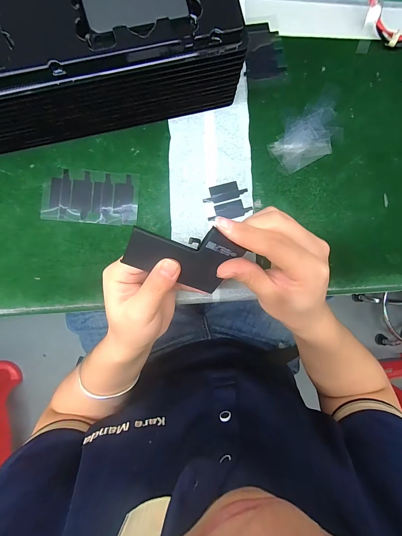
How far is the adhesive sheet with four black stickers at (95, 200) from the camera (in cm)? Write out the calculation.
Opposite edges: (42, 192), (137, 200)
Physical size ≈ 10.0 cm
Size in the image = √((137 − 42)² + (200 − 192)²) = 95 px
Focal length ≈ 250 px
Distance = focal length × physical size / size in the image = 250 × 10.0 / 95 = 26.3 cm
